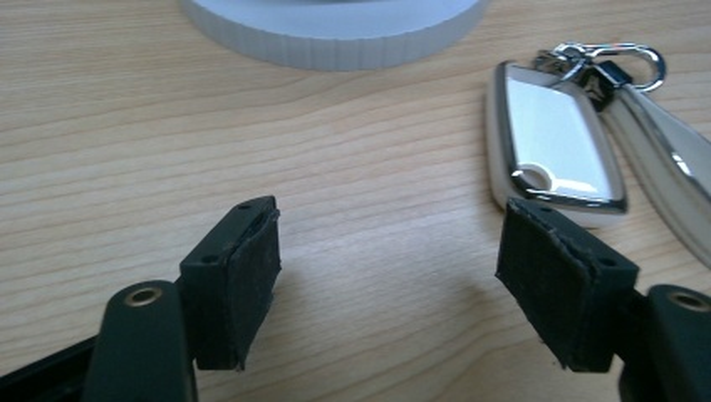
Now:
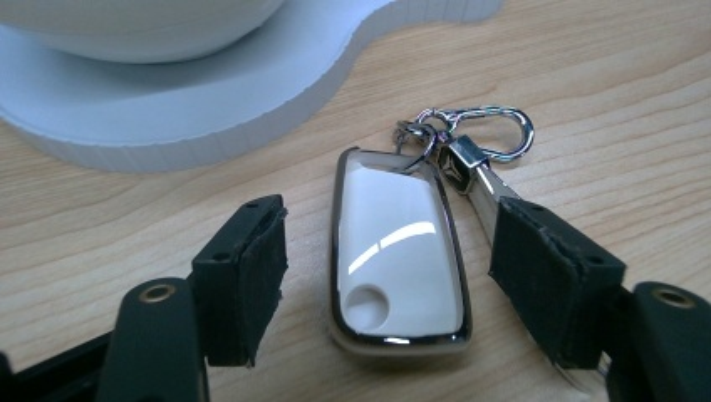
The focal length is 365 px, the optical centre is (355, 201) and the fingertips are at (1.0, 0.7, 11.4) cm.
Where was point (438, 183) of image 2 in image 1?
[582, 99]
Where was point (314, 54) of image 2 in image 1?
out of view
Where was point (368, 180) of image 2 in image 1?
[520, 89]
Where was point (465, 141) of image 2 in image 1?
[608, 65]
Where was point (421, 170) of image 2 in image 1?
[567, 87]
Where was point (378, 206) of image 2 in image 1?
[533, 110]
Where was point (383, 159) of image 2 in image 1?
[530, 77]
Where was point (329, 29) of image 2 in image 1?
out of view
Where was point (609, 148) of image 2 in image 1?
out of view
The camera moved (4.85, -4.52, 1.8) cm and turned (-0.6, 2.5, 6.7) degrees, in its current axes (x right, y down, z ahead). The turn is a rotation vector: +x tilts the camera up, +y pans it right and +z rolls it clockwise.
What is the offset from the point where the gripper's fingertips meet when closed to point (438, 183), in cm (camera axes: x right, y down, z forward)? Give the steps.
Match in image 1: (582, 99)
Lens distortion: small
Without the rotation = (582, 99) rotated by (0.6, -2.5, -6.7) degrees = (548, 73)
Parallax in x = 548 − 438 = 110 px
Pixels from centre = 548 − 355 = 193 px
Depth = (focal length × move right − pixels from centre × move ahead) / parallax = (365 × 4.85 − 193 × 1.8) / 110 = (1770.25 − 347.4) / 110 = 1422.85 / 110 = 12.9 cm
Right of the camera = (x − centre x) × depth / focal length = (438 − 355) × 12.9 / 365 = 2.9 cm
Down from the camera = (y − centre y) × depth / focal length = (183 − 201) × 12.9 / 365 = -0.6 cm
From the fingertips = (right, down, depth) − fingertips = (2.9, -0.6, 12.9) − (1.0, 0.7, 11.4) = (1.9, -1.3, 1.5) cm
Between the fingers? no
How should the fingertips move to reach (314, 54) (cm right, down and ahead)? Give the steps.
Match in image 1: out of view, so can't triangulate
Estimated depth ≈ 15.6 cm
Right of the camera = (x − centre x) × depth / focal length = (314 − 355) × 15.6 / 365 = -1.8 cm
Down from the camera = (y − centre y) × depth / focal length = (54 − 201) × 15.6 / 365 = -6.3 cm
From the fingertips = (right, down, depth) − fingertips = (-1.8, -6.3, 15.6) − (1.0, 0.7, 11.4) = (-2.8, -7.0, 4.2) cm
Between the fingers? no
